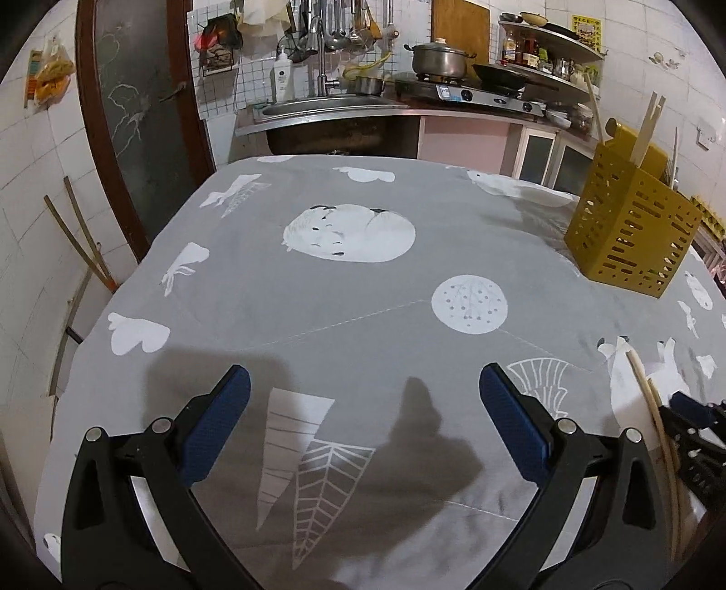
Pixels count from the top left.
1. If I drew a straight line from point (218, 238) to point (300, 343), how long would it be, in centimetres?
approx. 14.8 centimetres
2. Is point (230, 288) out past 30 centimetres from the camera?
nope
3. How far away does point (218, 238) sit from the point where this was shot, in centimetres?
approx. 24.1 centimetres
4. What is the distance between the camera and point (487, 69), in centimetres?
approx. 96.8 centimetres
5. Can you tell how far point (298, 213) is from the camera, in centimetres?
approx. 27.2 centimetres
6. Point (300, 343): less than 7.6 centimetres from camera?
nope
